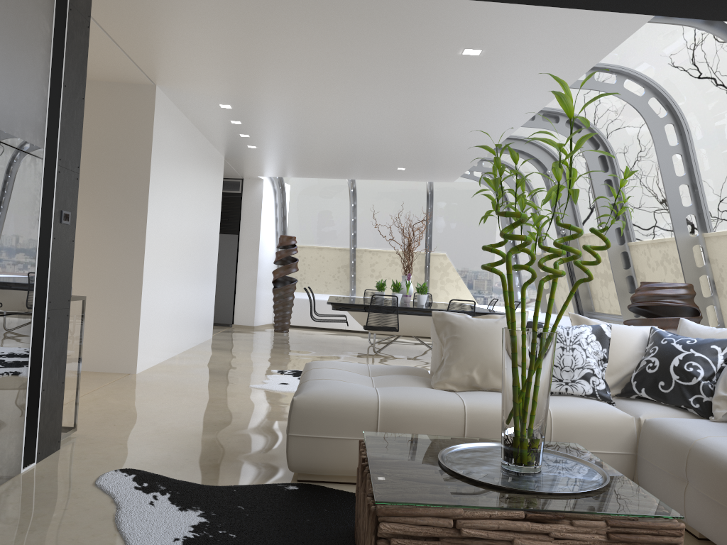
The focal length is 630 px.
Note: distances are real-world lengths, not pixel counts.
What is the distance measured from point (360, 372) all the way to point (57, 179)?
2.17 metres

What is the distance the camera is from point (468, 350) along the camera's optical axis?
12.2 feet

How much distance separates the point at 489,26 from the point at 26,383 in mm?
3637

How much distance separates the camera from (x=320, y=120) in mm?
7333

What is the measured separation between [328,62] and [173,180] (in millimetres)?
2733

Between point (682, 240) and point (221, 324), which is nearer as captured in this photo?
point (682, 240)

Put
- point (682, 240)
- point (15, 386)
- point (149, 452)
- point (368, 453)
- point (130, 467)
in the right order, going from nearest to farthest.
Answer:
point (368, 453) → point (15, 386) → point (130, 467) → point (149, 452) → point (682, 240)

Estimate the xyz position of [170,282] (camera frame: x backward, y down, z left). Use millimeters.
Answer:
(-7353, 120, 2251)

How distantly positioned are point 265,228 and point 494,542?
10921mm

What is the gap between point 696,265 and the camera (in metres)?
6.18

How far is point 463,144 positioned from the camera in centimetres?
806

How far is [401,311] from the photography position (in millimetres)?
8476

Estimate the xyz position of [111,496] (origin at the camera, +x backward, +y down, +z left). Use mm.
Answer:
(-2931, 1043, 1175)

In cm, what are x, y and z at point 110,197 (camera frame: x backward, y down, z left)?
(-629, -75, 253)

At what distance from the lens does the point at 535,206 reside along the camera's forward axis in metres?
2.52

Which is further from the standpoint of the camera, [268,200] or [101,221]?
[268,200]

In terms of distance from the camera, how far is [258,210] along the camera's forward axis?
1219cm

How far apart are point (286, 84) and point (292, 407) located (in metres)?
3.72

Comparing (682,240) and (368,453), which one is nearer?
(368,453)

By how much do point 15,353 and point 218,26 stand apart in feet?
9.31

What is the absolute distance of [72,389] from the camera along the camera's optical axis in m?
3.86

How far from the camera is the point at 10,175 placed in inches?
114

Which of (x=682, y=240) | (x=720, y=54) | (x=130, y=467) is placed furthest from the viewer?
(x=682, y=240)
